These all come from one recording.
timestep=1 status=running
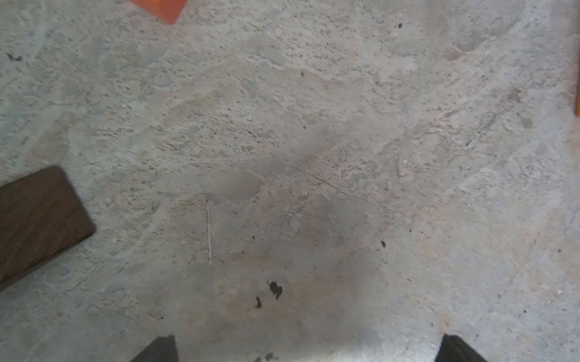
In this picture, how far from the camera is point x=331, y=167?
13.0 cm

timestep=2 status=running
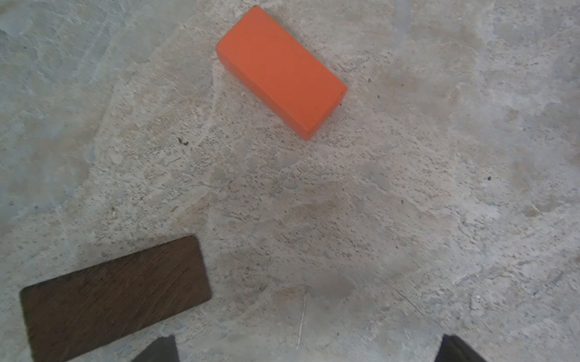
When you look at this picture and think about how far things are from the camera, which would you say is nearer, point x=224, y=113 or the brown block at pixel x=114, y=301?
the brown block at pixel x=114, y=301

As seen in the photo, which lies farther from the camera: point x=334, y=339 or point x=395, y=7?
point x=395, y=7

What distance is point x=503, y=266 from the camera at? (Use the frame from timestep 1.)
13.2 cm

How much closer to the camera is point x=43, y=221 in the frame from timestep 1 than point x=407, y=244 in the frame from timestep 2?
3.0 cm

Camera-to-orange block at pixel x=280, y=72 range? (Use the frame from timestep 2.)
14.5 cm

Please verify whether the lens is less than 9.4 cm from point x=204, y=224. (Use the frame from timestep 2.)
nope

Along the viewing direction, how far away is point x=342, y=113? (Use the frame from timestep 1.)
13.1 cm

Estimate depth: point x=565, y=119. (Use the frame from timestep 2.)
15.9 cm

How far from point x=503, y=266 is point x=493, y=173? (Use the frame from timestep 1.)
4.0 cm

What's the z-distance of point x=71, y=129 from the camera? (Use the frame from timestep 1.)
12.7 cm

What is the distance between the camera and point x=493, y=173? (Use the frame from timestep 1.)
13.3 cm

